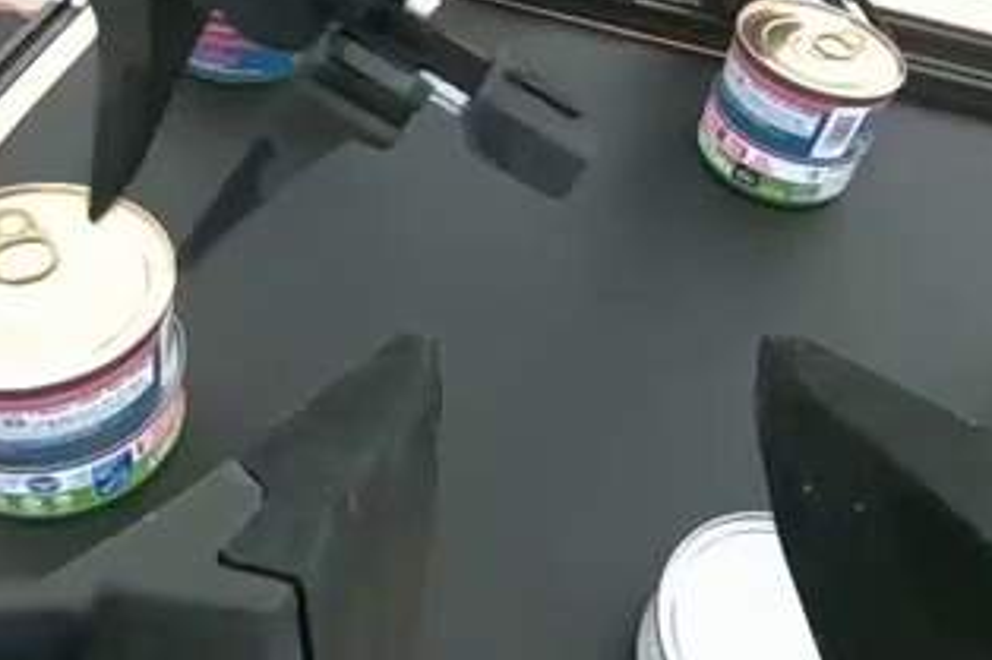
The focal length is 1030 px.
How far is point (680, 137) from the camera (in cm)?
55.2
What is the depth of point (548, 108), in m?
0.26
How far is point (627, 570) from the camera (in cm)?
35.7
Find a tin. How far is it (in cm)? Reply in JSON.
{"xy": [807, 83], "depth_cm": 47.7}
